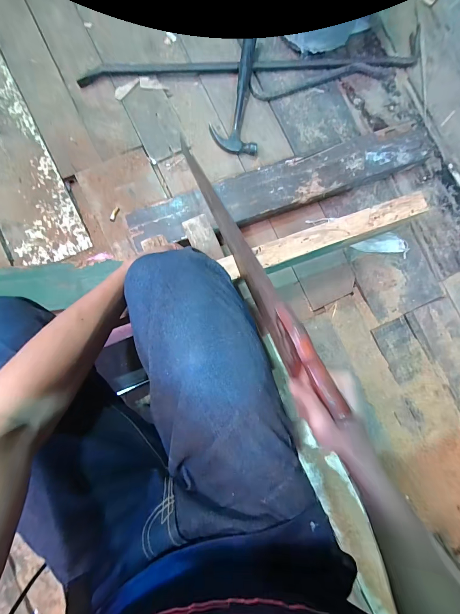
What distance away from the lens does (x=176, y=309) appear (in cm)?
33.2

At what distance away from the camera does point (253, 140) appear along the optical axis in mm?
725

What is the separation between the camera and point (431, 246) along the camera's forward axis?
2.351 feet

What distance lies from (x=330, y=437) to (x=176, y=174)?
660 millimetres

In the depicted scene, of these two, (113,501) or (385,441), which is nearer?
(113,501)

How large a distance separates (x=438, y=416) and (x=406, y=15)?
107.1cm

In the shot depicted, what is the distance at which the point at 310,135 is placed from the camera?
2.404ft

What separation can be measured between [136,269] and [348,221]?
378 millimetres

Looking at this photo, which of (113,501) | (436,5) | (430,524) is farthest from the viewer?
(436,5)

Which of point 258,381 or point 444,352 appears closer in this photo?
point 258,381

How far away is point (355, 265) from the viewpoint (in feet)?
2.332

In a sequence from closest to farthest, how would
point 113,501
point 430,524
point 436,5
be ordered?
point 113,501
point 430,524
point 436,5

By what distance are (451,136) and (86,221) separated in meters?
0.982

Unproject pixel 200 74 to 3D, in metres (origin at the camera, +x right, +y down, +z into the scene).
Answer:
(-0.077, -0.599, 0.726)

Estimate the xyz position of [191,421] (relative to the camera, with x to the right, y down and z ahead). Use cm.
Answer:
(-4.5, 13.3, 32.8)

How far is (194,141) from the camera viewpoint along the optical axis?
0.705m

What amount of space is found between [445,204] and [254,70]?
604 mm

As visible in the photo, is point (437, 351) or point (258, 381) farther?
point (437, 351)

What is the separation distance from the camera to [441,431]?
67.4 centimetres

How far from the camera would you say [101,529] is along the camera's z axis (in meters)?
0.310

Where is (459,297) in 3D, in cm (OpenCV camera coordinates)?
(58.4, -2.5, 71.4)

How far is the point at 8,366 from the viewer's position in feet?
0.844

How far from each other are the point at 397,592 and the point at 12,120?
3.521 ft
